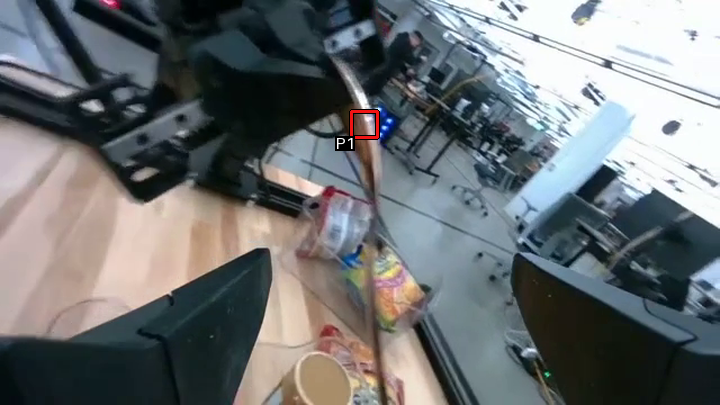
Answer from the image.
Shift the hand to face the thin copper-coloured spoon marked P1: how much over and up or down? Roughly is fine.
9 millimeters left and 34 millimeters up, roughly.
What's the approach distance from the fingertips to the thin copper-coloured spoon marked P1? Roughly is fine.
About 54 millimeters along the axis.
